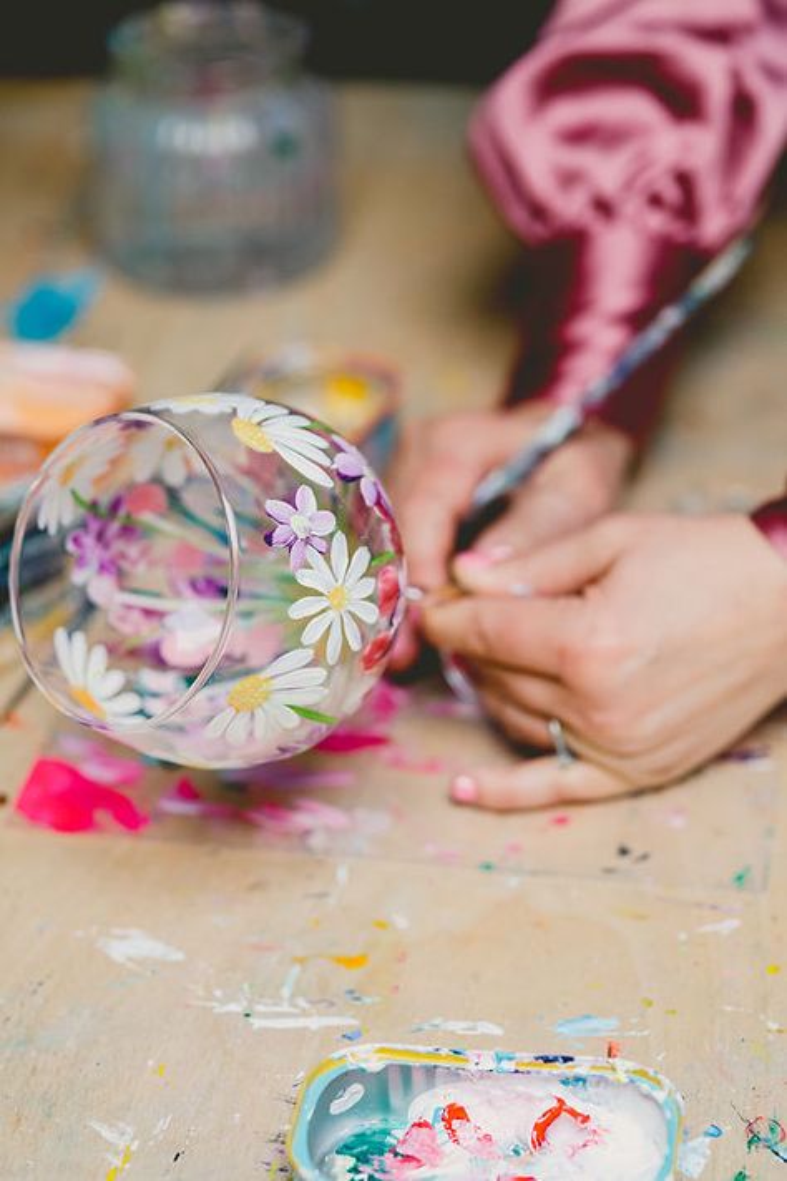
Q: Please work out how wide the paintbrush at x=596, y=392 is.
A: Approximately 0.007 metres.
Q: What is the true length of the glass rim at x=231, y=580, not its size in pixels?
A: Around 0.078 metres long.
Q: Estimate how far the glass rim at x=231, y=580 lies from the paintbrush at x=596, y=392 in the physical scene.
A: Around 0.216 metres.
